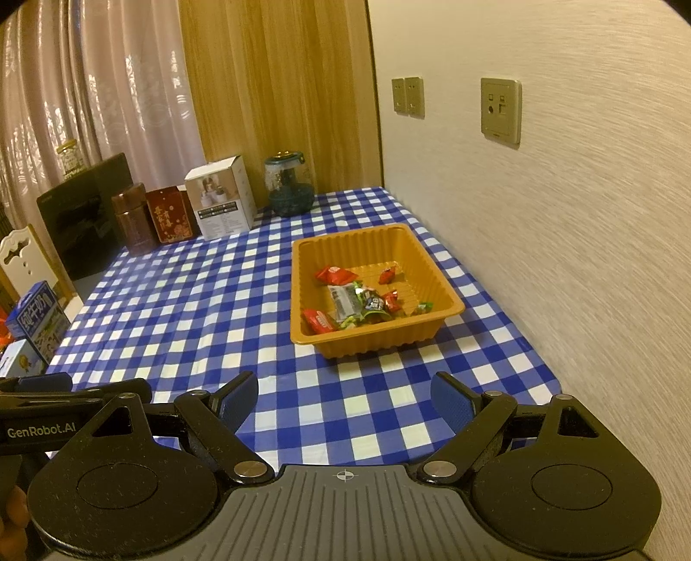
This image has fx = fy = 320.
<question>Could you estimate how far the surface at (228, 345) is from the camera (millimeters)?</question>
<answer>477 mm</answer>
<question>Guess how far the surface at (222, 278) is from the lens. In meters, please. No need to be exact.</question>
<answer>0.64 m</answer>
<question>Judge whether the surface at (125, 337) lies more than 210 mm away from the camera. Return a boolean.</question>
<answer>true</answer>
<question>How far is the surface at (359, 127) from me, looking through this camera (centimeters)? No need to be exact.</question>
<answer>84 cm</answer>
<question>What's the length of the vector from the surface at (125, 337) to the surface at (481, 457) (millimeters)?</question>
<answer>642 mm</answer>
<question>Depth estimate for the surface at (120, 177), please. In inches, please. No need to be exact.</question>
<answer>38 in</answer>
